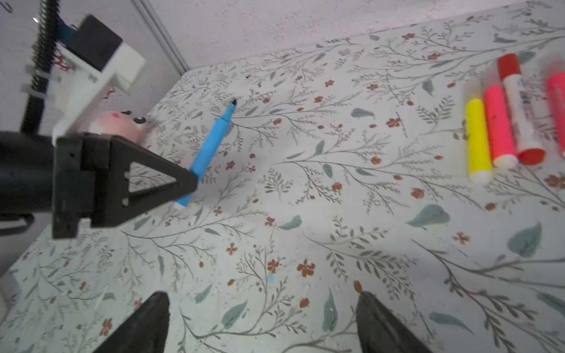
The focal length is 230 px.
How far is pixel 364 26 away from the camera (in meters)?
0.479

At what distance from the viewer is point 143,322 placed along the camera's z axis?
0.072 meters

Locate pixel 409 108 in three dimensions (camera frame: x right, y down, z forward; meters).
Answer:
(0.160, -0.082, 0.305)

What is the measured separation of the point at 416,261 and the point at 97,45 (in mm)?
298

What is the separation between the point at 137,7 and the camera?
610 mm

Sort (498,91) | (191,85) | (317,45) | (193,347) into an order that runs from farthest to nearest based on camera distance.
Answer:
1. (191,85)
2. (317,45)
3. (498,91)
4. (193,347)

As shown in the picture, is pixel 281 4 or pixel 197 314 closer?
pixel 197 314

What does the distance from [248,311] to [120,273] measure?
21.1cm

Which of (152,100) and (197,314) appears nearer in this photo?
(197,314)

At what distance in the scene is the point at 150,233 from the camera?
330 millimetres

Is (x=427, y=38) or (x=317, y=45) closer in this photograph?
(x=427, y=38)

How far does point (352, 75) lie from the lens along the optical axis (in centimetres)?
38.8

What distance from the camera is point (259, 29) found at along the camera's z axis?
565 millimetres

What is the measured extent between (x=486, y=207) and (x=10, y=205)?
36.3 cm

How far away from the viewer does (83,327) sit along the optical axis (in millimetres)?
271

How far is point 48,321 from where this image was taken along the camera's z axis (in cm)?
29.5

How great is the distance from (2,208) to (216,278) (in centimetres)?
18.4

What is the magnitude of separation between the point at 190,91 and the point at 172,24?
0.744 ft

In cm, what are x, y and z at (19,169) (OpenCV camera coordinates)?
(-17.3, -0.5, 13.5)

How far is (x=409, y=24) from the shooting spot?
17.65 inches

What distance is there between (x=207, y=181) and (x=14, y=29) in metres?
0.528

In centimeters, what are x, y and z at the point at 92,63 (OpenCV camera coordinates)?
(-13.9, -7.7, 15.4)

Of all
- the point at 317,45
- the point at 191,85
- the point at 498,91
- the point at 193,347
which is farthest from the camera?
the point at 191,85
